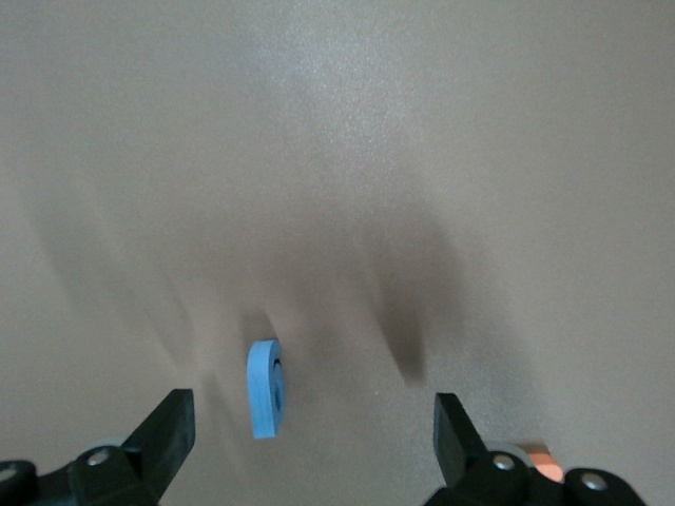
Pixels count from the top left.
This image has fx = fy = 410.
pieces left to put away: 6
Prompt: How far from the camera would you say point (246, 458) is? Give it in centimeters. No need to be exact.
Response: 17

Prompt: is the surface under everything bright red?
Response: no, it's a plain greyish beige

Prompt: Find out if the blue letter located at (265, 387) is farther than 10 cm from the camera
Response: Yes.

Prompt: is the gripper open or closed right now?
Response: it's open

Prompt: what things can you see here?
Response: a blue piece, an orange piece, black gripper fingers, a plain greyish surface

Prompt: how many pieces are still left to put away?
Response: there are 6 pieces left to put away.

